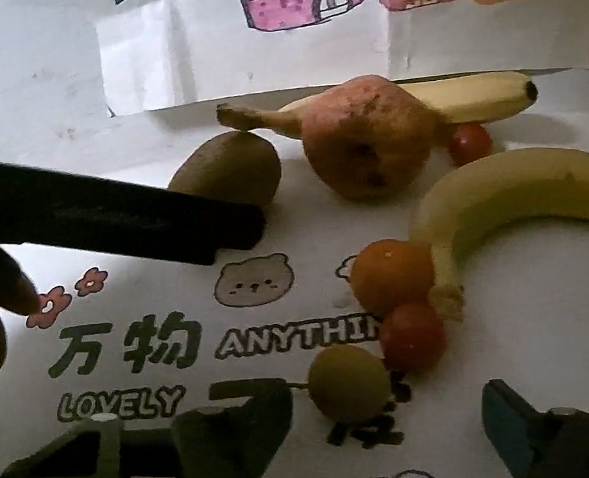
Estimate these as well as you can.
Is the gap between the camera and pixel (38, 144) smaller than 20 cm? (yes/no)
No.

in the picture how much farther away pixel (77, 57) is than pixel (487, 477)
Approximately 15.7 cm.

From the camera, how far is pixel (236, 310)?
Approximately 22.2 cm.

How far are pixel (224, 477) and pixel (332, 269) from each other?
Approximately 16.1 cm.

Tell me the distance from the camera to pixel (518, 292).
Approximately 19.3 cm.

